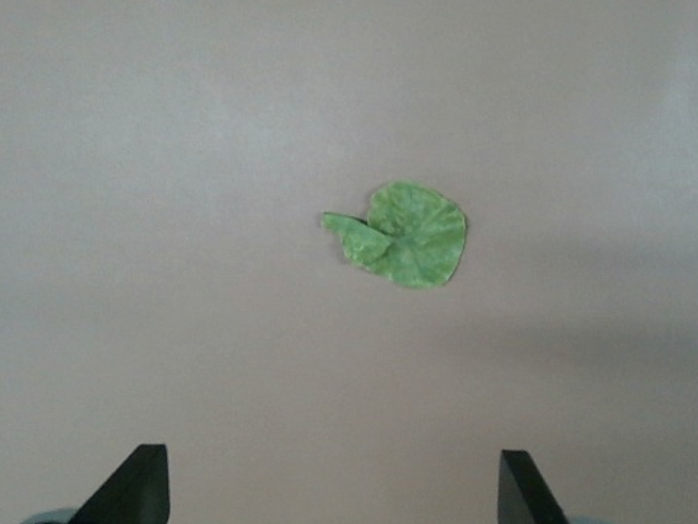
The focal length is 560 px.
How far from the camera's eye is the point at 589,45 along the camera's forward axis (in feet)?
1.78

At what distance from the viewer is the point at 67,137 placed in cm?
60.6

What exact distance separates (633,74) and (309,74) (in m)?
0.32

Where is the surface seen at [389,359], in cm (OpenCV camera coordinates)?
(4.4, 10.4, 60.0)

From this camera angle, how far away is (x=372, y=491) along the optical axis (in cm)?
62.0

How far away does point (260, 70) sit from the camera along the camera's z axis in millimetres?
578

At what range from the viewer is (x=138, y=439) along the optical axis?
2.100ft

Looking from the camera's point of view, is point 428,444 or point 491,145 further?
point 428,444

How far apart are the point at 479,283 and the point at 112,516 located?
1.632 ft

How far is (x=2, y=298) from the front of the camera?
636mm

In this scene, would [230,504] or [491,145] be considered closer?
[491,145]

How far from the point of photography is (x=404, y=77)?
56.4 centimetres

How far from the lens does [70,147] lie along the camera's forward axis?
607 mm

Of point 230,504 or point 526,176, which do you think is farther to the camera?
point 230,504

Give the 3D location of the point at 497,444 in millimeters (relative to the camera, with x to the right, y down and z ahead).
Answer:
(160, 198, 600)

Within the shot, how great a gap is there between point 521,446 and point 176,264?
1.379 ft

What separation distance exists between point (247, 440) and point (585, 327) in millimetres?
385

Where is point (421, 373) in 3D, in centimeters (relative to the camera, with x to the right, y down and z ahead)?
(7.8, 12.0, 59.9)

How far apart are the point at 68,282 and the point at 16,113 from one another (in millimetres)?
187

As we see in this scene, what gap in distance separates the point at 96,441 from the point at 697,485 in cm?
66.4

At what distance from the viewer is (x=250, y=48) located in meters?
0.58
